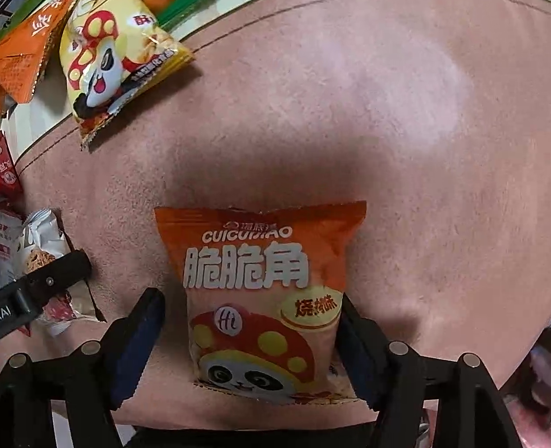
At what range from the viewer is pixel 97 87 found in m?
0.081

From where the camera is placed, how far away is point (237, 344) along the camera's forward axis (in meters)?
0.086

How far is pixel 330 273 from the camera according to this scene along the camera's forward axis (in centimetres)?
8.5

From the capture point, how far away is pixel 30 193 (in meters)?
0.114

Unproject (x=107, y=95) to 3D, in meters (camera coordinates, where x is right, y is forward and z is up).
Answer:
(-0.069, 0.084, 0.053)

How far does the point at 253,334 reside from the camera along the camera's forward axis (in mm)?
85

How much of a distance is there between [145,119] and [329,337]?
0.115m

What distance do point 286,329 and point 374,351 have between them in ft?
0.098

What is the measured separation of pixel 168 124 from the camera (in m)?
0.102

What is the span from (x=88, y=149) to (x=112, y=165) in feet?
0.066

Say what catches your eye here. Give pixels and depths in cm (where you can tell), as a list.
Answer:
- orange Cuicuijiao crisp bag [263,297]: 8.5 cm
- pink mat [379,105]

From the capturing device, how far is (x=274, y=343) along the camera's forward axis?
0.083 meters

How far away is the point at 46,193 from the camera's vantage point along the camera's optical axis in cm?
11.2

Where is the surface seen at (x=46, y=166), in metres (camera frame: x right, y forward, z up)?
(-0.133, 0.110, 0.033)
